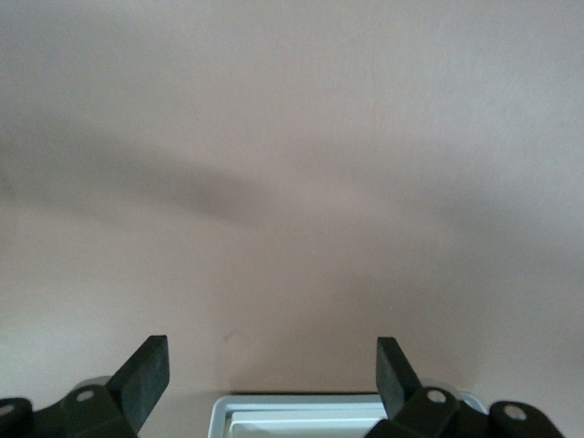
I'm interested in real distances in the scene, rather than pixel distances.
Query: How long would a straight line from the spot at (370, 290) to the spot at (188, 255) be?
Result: 16.6 centimeters
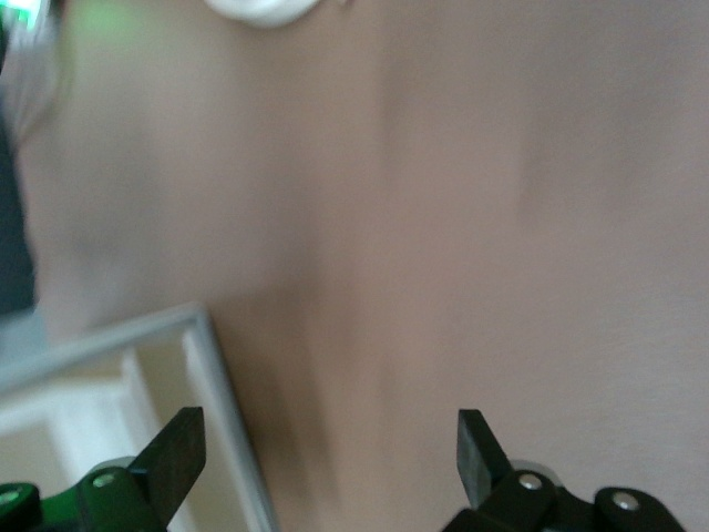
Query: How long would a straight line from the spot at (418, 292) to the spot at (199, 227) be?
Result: 24.0 centimeters
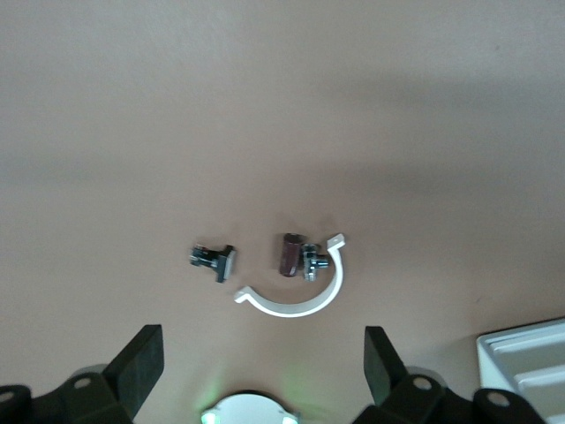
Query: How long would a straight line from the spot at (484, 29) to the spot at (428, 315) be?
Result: 43.1 centimeters
